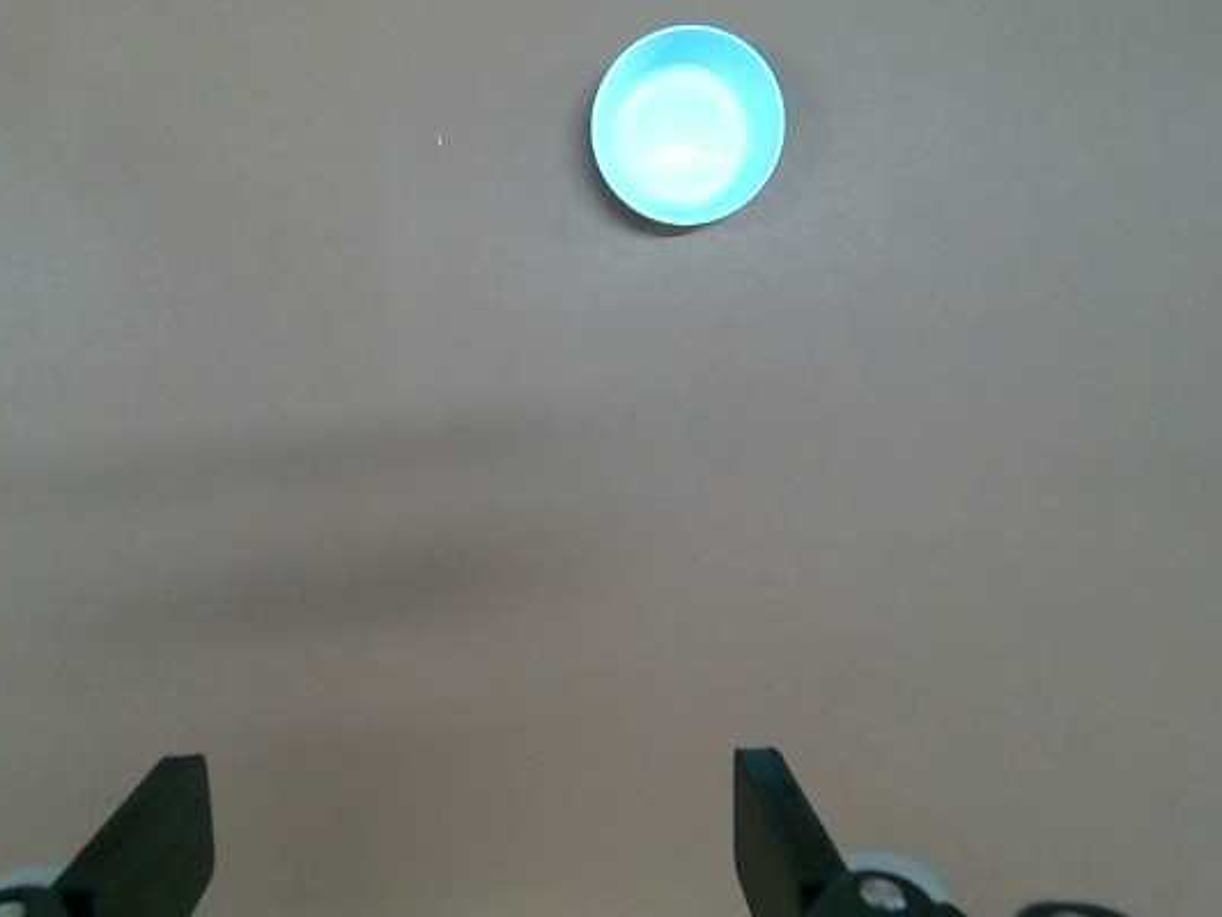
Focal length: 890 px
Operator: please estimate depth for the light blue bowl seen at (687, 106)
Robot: 58.5 cm
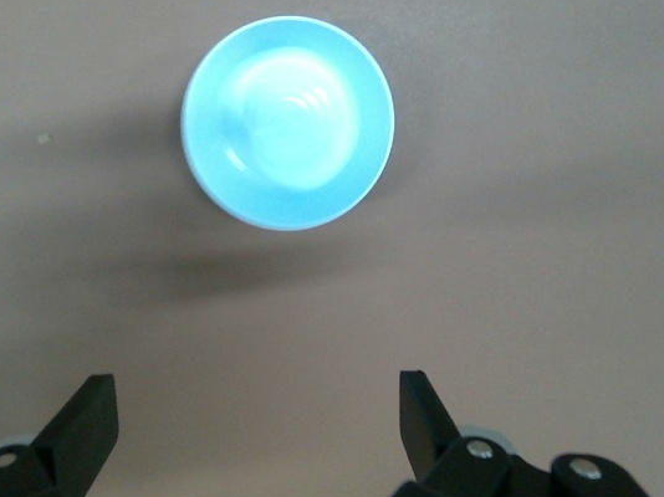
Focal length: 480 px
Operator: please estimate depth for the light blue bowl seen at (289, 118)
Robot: 31.5 cm
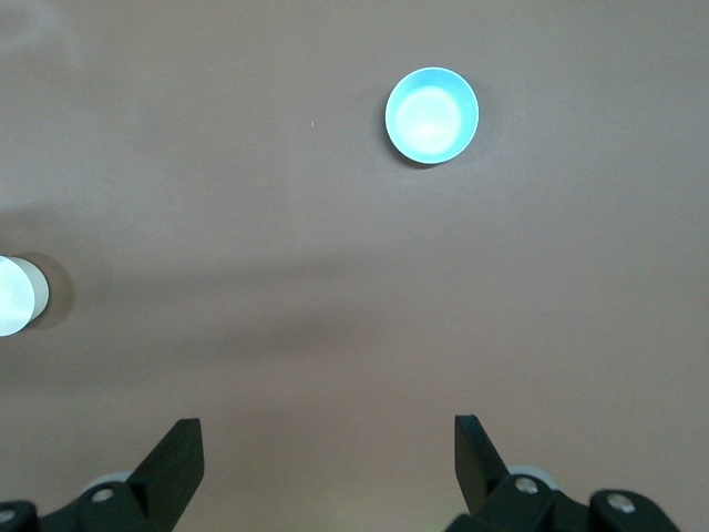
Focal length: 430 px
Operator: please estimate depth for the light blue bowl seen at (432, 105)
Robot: 58.5 cm
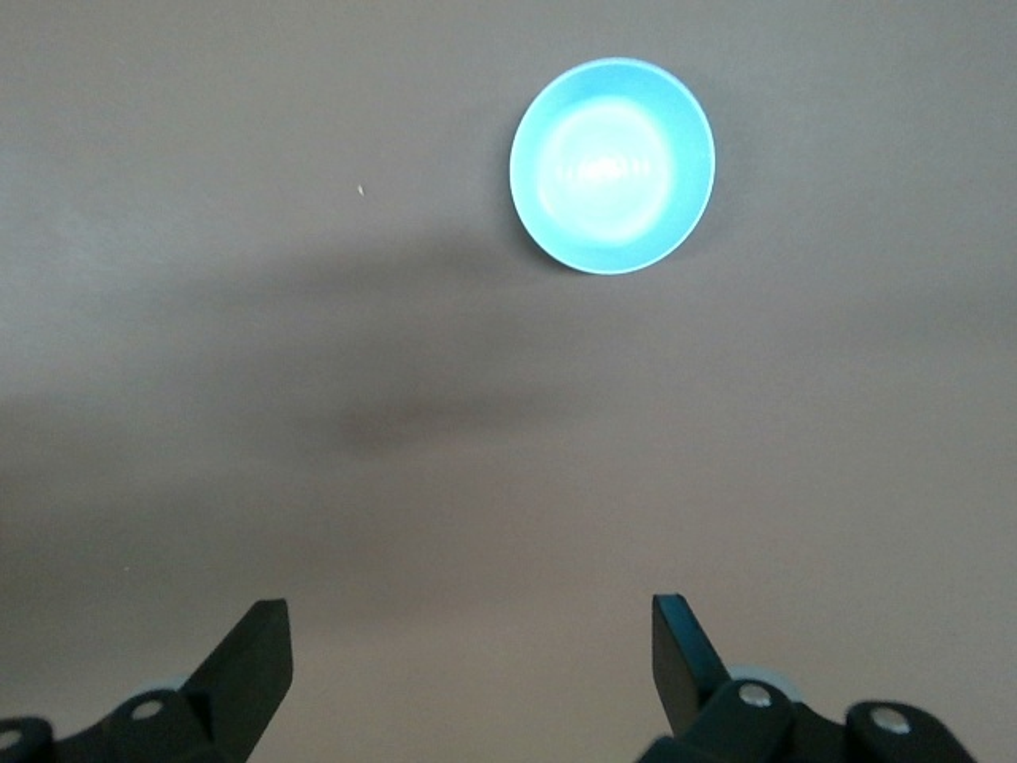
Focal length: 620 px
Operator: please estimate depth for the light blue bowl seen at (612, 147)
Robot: 39.3 cm
